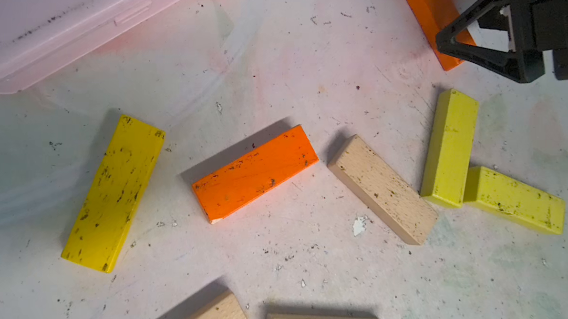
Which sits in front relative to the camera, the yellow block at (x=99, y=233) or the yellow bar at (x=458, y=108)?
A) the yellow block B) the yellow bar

A

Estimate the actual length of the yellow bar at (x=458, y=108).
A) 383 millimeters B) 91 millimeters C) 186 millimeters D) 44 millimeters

B

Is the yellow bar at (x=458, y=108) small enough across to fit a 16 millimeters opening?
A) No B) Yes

A

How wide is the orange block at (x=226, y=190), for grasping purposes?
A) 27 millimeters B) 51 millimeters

A

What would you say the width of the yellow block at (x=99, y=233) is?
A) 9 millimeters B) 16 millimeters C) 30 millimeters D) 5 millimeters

C

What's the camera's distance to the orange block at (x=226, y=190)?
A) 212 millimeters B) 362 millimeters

A

